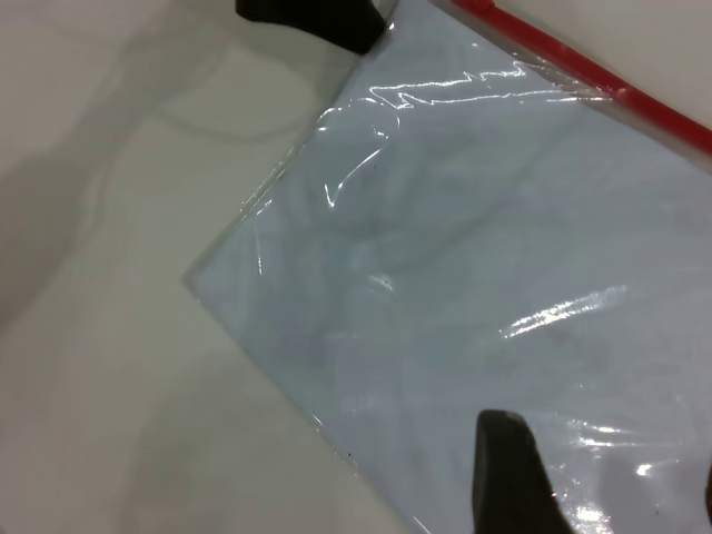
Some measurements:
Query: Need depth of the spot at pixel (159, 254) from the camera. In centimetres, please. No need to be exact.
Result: It's 43 centimetres away.
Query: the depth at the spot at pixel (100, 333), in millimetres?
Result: It's 434 millimetres away.
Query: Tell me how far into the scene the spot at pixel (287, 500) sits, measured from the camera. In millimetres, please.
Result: Approximately 348 millimetres.
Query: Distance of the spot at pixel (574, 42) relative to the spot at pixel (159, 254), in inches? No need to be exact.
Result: Best guess: 11 inches.
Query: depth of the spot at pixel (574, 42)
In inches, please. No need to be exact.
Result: Approximately 14 inches.
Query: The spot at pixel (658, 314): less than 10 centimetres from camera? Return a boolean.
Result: False
